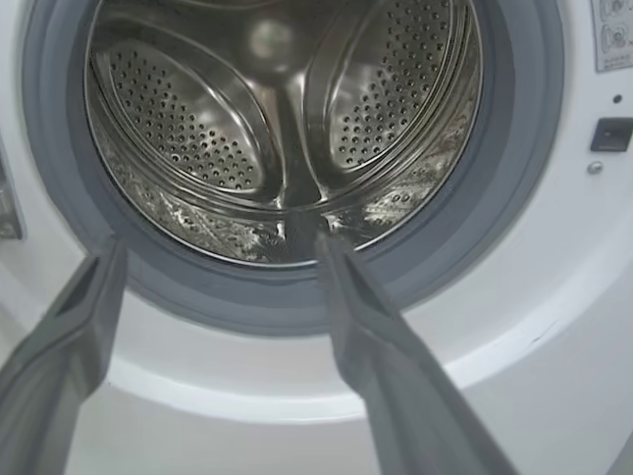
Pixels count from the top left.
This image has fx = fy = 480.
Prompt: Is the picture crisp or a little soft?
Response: A little soft and blurry

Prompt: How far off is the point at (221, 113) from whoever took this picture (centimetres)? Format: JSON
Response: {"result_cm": 69.4}

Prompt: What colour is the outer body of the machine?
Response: White

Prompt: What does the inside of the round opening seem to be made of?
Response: It looks like shiny metal, probably stainless steel.

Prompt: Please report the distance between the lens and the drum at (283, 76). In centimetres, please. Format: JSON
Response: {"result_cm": 67.4}

